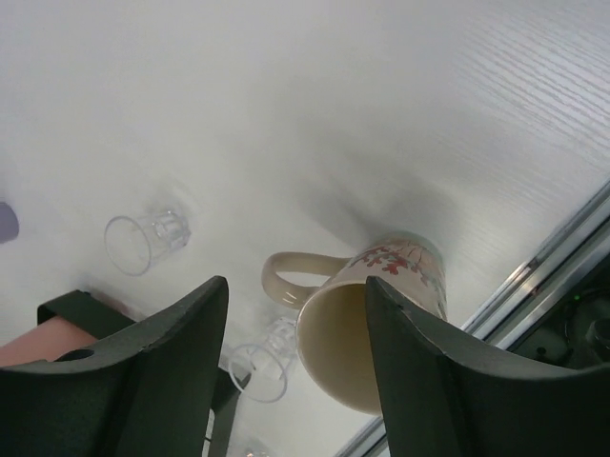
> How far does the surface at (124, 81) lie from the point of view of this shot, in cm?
about 41.6 centimetres
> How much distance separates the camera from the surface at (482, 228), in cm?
about 30.8 centimetres
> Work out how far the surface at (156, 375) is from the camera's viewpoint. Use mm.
about 75 millimetres
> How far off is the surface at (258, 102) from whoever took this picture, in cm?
about 35.7 centimetres
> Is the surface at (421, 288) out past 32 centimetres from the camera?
no
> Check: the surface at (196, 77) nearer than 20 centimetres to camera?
no
